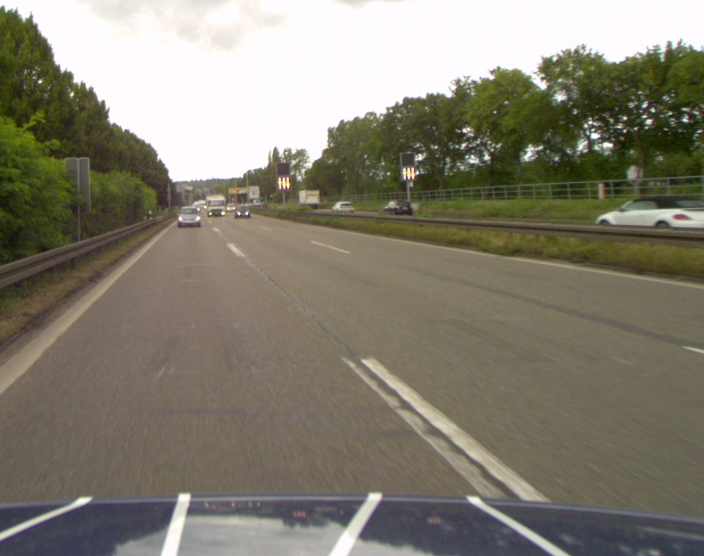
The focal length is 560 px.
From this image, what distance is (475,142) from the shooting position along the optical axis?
68167mm

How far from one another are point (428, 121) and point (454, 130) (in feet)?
20.1

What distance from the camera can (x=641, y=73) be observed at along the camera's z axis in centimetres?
4105

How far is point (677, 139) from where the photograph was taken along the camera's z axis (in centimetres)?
4345

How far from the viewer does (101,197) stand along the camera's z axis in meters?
18.2

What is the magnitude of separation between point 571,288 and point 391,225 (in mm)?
16142

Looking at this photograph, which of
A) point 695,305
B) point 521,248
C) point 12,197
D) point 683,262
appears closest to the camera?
point 12,197

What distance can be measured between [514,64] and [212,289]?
52.2 meters

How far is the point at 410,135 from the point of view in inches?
2779

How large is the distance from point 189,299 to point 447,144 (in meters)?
67.2

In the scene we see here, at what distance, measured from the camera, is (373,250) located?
1943cm

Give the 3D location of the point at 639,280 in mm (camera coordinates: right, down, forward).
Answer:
(4988, -53, 12622)

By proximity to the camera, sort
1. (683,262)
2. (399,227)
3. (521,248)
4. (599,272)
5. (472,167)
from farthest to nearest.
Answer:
1. (472,167)
2. (399,227)
3. (521,248)
4. (599,272)
5. (683,262)

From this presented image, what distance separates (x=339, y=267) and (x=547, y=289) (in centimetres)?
502

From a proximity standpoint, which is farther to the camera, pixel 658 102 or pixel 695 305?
pixel 658 102

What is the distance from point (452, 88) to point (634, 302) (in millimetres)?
58881

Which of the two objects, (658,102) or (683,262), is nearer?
(683,262)

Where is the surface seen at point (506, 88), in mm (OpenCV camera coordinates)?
(13696, -18242, 58790)

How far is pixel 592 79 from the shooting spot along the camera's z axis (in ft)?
142

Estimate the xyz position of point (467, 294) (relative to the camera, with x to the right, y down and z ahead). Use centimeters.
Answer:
(177, 24, 1075)

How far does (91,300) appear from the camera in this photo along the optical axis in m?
9.50

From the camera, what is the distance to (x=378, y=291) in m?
11.0

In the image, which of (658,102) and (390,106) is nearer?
(658,102)
